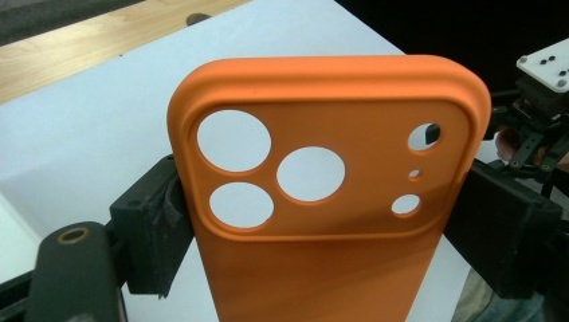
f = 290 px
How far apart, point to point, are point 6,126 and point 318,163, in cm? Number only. 33.5
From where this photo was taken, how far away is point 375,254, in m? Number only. 0.088
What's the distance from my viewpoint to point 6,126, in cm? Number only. 29.1
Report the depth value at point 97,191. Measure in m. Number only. 0.284
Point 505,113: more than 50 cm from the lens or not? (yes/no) no
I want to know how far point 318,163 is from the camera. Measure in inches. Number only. 14.6
